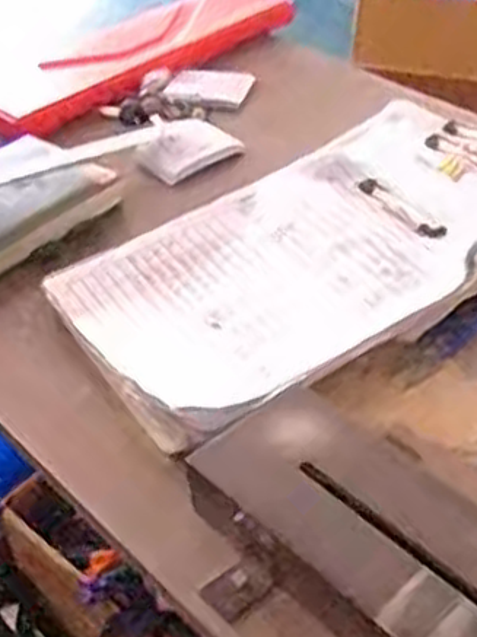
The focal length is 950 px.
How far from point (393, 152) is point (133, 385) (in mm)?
364

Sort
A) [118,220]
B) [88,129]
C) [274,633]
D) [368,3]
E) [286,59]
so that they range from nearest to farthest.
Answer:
[274,633]
[118,220]
[88,129]
[286,59]
[368,3]

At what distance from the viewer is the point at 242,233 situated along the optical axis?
78.4cm

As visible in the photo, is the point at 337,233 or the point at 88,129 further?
the point at 88,129

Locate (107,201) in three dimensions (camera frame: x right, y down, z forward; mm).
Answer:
(-120, -106, 865)

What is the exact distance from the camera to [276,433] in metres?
0.588

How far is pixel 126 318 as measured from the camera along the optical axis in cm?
71.0

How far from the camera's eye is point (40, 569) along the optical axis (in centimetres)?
113.9

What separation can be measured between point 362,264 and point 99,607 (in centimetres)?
57.1

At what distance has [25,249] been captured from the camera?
2.700 feet

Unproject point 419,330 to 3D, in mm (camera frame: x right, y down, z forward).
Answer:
(135, 9, 719)

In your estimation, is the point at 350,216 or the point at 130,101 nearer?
the point at 350,216

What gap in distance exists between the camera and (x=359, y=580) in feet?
1.672

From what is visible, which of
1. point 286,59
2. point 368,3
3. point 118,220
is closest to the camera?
point 118,220

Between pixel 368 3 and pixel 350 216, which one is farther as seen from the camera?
pixel 368 3

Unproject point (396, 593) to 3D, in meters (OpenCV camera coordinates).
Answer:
(0.083, 0.146, 0.503)

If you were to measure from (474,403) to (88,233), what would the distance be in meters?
0.380

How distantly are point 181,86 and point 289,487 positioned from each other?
1.915ft

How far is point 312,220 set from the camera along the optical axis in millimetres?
790

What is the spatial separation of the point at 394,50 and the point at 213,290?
987mm

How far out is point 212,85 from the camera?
3.354ft

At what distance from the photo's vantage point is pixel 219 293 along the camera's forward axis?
0.739 metres

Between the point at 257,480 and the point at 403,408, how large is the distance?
0.509 feet
